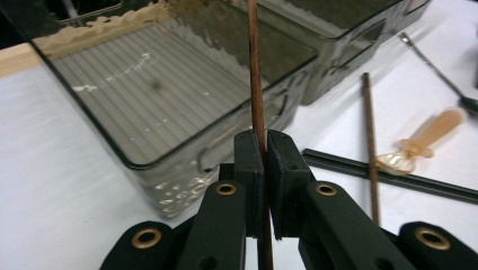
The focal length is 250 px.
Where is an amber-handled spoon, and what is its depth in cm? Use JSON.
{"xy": [396, 163], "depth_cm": 21.7}
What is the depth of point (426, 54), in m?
0.33
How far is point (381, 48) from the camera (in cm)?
33.5
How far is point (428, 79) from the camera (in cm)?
29.9
